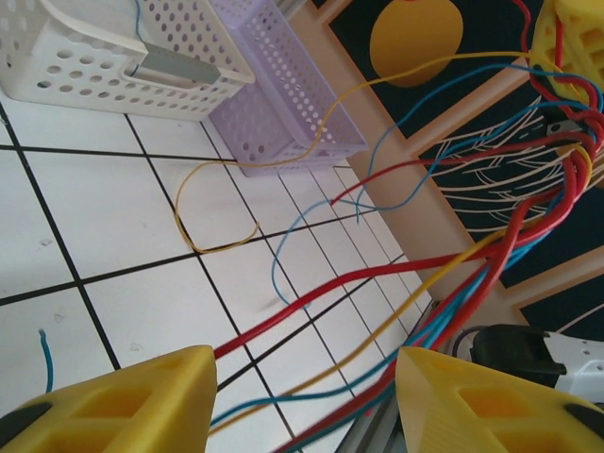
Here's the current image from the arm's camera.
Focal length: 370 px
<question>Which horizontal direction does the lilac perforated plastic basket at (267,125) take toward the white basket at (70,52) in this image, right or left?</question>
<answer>Left</answer>
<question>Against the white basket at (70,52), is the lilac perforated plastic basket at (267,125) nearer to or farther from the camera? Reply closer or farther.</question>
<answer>Farther</answer>
